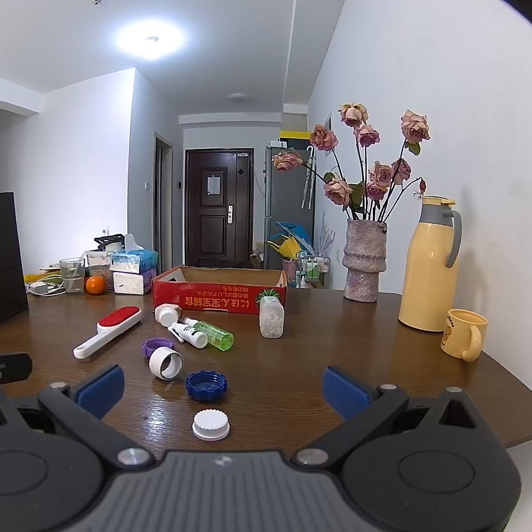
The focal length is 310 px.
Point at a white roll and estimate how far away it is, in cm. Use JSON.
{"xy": [161, 353], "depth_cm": 41.7}
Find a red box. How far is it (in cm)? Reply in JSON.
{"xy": [194, 289], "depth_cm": 72.8}
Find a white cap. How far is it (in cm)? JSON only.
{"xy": [210, 425], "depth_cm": 30.5}
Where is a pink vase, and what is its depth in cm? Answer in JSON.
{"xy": [365, 250], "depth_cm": 79.1}
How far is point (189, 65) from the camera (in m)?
2.664
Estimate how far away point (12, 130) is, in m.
2.881
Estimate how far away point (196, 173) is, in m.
4.919
